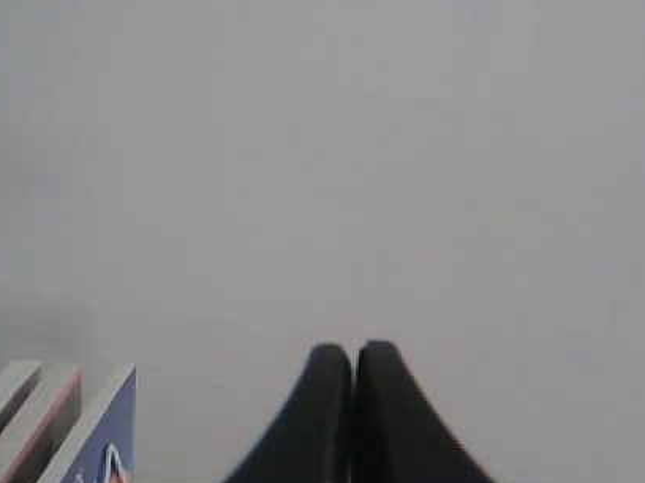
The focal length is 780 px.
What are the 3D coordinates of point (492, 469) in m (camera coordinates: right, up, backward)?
(0.155, -0.207, -0.720)

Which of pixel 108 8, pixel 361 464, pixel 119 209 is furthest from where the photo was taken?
pixel 119 209

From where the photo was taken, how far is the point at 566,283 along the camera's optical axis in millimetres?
658

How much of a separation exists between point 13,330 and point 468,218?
0.396 m

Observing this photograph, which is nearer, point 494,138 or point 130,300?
point 494,138

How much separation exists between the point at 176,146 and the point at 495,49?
0.868 ft

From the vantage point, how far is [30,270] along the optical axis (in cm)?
66.7

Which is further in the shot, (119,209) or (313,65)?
(119,209)

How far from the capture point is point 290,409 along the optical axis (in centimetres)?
9.6

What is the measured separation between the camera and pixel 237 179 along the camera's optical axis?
63.5 cm

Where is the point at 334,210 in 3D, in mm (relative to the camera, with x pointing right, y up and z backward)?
(10, 26, -642)

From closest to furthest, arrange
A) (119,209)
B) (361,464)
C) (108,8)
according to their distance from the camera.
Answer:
(361,464), (108,8), (119,209)

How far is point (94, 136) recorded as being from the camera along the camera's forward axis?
0.628m

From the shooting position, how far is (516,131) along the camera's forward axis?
61.6 cm

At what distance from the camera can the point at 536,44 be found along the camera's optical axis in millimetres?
593

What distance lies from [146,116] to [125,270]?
134 mm

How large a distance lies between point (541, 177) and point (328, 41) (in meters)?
0.205

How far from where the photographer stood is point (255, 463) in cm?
8.5

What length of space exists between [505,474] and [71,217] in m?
0.444

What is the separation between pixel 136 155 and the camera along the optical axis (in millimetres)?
632

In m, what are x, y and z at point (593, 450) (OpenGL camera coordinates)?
(0.245, -0.189, -0.711)

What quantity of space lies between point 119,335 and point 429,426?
62.4 cm

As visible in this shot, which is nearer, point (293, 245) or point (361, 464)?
point (361, 464)
